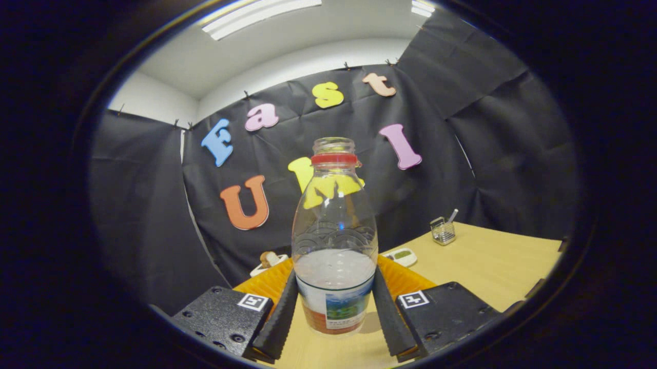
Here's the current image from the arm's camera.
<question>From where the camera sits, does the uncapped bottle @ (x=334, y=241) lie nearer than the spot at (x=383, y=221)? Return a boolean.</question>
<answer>true</answer>
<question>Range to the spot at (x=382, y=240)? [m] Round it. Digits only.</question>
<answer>0.80</answer>
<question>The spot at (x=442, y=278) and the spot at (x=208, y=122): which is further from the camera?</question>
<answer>spot at (x=208, y=122)</answer>
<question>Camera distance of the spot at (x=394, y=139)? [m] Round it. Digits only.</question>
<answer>0.86</answer>
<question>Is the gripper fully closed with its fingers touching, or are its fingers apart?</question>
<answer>Apart, around a bottle</answer>
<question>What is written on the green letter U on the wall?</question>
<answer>The letter U is orange, with no visible writing on it</answer>
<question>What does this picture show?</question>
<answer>A fisheye view of a gripper around a clear plastic bottle over a light wooden table, with colorful letters on a black curtain behind it.</answer>
